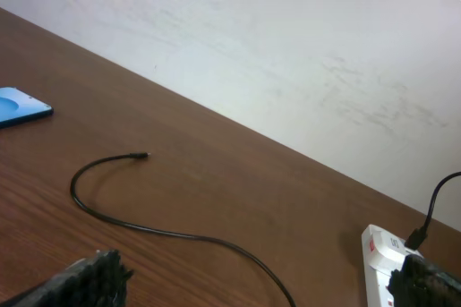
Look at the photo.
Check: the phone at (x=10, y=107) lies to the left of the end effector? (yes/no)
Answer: yes
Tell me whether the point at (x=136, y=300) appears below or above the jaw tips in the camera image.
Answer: The point at (x=136, y=300) appears below the jaw tips in the camera image.
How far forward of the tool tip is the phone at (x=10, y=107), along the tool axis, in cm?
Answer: Around 29.0cm to go.
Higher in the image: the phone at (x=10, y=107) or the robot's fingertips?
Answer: The phone at (x=10, y=107) is higher in the image.
